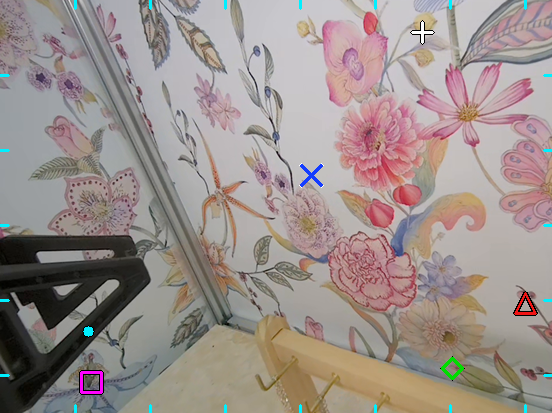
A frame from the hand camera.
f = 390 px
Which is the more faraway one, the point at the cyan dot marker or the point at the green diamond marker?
The point at the green diamond marker.

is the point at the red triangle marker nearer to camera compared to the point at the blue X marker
Yep.

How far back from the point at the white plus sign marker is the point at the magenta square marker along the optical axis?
15.7 inches.

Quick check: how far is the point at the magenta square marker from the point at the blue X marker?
22.1 inches.

